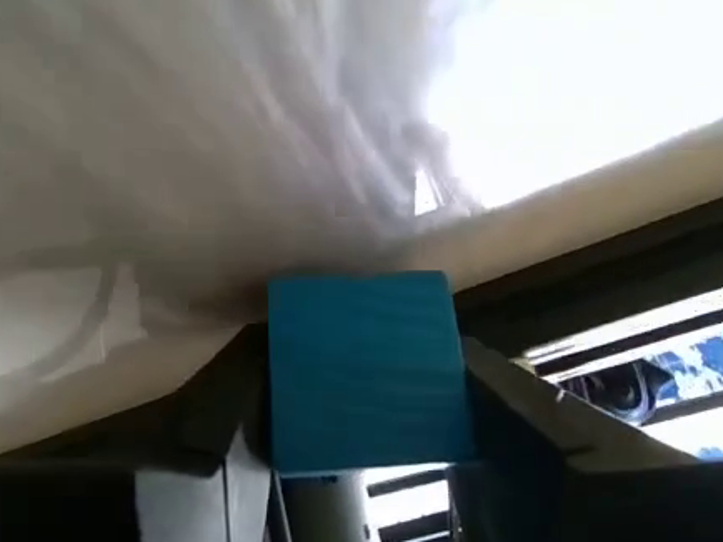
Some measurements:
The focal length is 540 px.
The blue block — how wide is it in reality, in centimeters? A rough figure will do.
Approx. 3 cm
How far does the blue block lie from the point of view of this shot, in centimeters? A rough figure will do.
Approx. 8 cm
